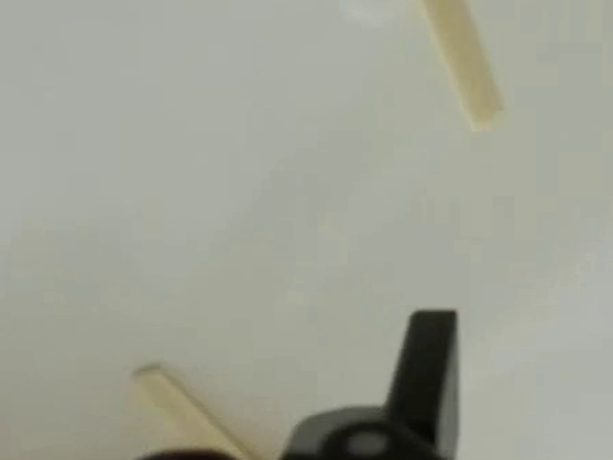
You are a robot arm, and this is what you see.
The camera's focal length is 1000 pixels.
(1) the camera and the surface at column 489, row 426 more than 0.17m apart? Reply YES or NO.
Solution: YES
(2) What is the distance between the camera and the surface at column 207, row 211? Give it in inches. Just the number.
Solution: 11.9
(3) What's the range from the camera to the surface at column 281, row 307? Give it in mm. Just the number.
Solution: 340
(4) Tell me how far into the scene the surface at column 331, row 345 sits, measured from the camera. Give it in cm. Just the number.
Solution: 36.2
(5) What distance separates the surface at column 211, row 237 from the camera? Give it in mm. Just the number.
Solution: 311
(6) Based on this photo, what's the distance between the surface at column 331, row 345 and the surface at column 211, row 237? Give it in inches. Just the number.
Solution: 2.9
